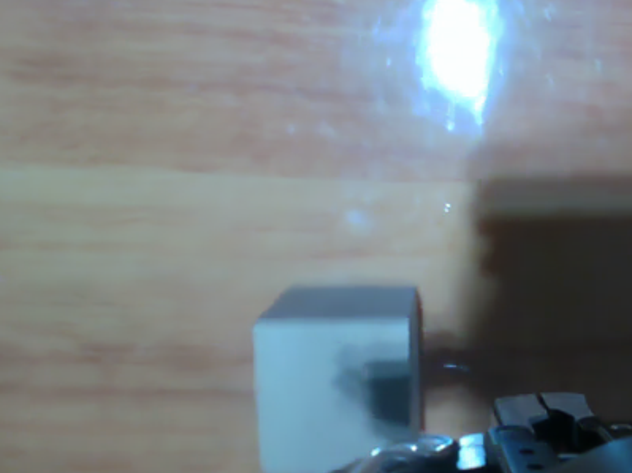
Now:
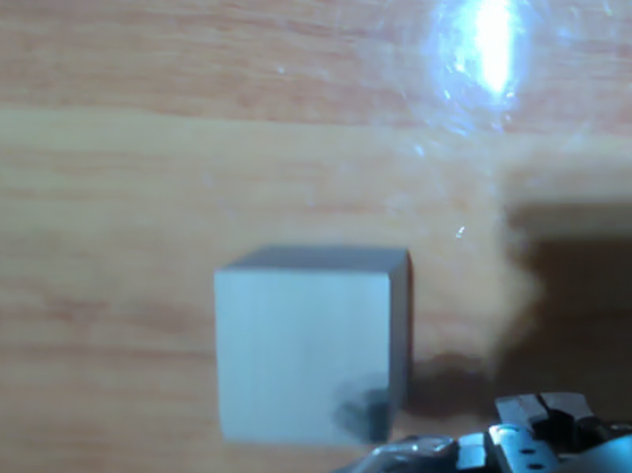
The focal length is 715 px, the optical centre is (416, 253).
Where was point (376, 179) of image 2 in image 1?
[381, 225]
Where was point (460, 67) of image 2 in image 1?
[454, 125]
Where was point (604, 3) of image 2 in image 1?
[580, 68]
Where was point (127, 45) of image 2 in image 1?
[150, 110]
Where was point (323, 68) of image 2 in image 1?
[332, 128]
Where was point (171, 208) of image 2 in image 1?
[194, 256]
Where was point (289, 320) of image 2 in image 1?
[316, 361]
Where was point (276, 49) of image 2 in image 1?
[288, 112]
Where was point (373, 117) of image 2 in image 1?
[377, 171]
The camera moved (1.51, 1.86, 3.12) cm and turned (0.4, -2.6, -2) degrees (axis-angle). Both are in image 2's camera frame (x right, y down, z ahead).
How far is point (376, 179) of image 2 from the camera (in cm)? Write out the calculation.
Same point in image 1: (381, 225)
Lens distortion: small
Without the rotation = (381, 225) rotated by (-0.4, 2.6, 2) degrees = (414, 229)
Shift in y = 229 - 179 = 50 px
Pixels from centre = 229 - 253 = -24 px
Depth = (focal length * move down - pixels from centre * move ahead) / shift = (715 * 1.86 - (-24) * 3.12) / 50 = (1329.9 - (-74.88)) / 50 = 1404.78 / 50 = 28.1 cm
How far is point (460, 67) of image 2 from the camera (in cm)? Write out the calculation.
Same point in image 1: (454, 125)
Lens distortion: small
Without the rotation = (454, 125) rotated by (-0.4, 2.6, 2) degrees = (491, 132)
Shift in y = 132 - 67 = 65 px
Pixels from centre = 132 - 253 = -121 px
Depth = (focal length * move down - pixels from centre * move ahead) / shift = (715 * 1.86 - (-121) * 3.12) / 65 = (1329.9 - (-377.52)) / 65 = 1707.42 / 65 = 26.3 cm
